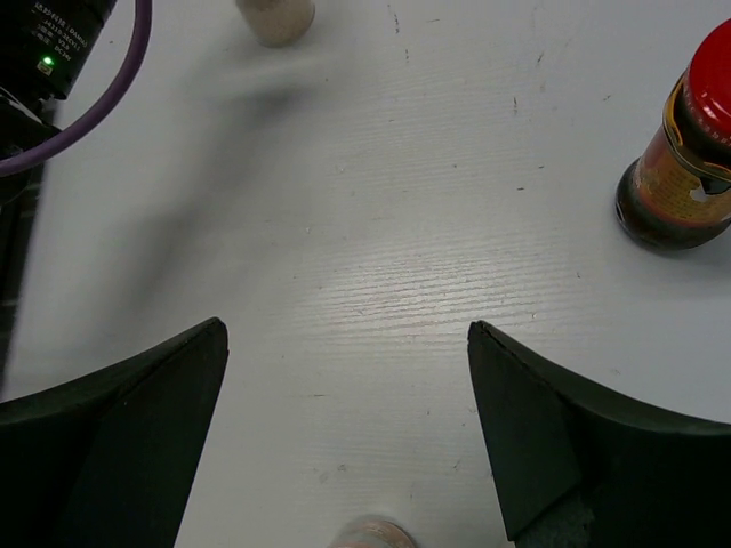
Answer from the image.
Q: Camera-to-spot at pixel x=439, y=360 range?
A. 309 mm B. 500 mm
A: A. 309 mm
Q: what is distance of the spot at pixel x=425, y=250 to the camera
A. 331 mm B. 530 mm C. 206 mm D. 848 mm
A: A. 331 mm
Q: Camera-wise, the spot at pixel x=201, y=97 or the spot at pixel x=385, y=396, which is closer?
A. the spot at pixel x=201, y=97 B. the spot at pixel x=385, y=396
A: B. the spot at pixel x=385, y=396
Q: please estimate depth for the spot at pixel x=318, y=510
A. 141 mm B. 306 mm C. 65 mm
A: B. 306 mm
